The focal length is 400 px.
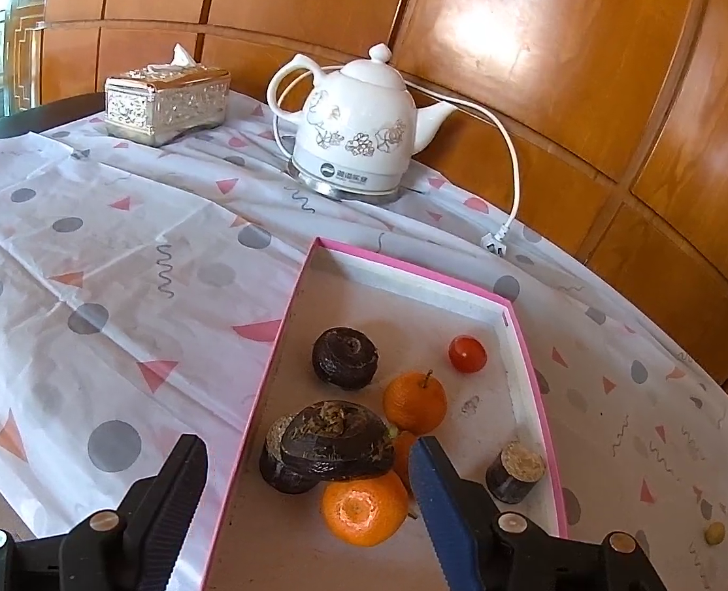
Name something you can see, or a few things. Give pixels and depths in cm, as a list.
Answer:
- pink-edged tray [519, 354]: 31.1 cm
- counter [62, 273]: 25.1 cm
- silver tissue box [166, 103]: 45.9 cm
- white electric kettle [354, 126]: 43.5 cm
- small red tomato [467, 354]: 29.5 cm

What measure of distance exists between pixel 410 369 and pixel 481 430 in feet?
0.225

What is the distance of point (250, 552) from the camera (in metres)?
0.155

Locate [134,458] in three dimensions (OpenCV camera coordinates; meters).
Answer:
(-0.117, 0.083, 0.171)

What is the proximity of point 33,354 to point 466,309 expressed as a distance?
0.349m

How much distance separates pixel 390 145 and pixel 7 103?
281.0 centimetres

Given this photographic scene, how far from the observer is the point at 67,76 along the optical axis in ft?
2.637

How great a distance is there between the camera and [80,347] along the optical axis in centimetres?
20.8

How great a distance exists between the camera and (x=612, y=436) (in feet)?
1.058

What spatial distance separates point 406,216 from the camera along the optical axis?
0.502 m

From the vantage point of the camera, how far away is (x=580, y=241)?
543mm

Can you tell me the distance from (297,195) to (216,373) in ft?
0.850

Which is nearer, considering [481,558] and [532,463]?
[481,558]

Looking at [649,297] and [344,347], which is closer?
[344,347]

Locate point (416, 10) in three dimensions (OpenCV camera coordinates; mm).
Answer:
(93, -421, 482)

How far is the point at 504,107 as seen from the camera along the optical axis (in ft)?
1.658

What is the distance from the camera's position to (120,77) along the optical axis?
43.6cm

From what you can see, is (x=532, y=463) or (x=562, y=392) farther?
(x=562, y=392)
